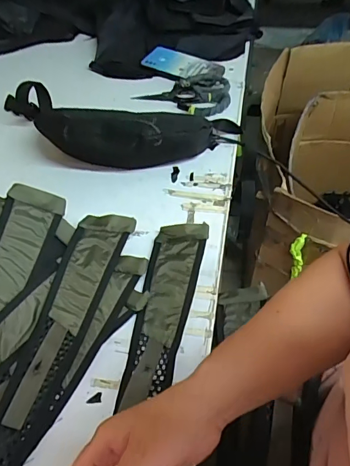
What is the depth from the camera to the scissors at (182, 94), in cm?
80.7
